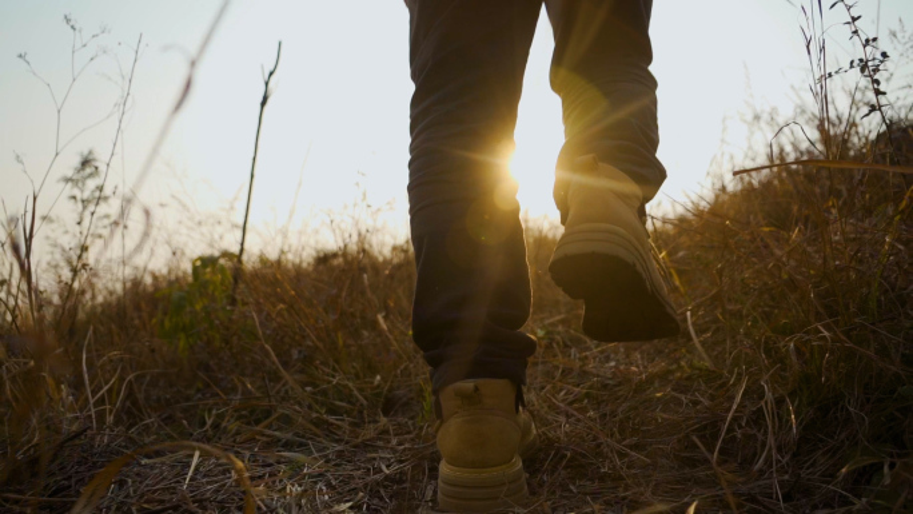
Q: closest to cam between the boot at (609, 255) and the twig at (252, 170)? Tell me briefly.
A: The boot, it seems.
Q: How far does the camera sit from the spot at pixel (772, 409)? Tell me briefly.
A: Around 91.2 cm.
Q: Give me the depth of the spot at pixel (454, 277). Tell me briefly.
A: About 90.8 cm.
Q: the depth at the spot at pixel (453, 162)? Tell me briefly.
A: Around 92.7 cm.
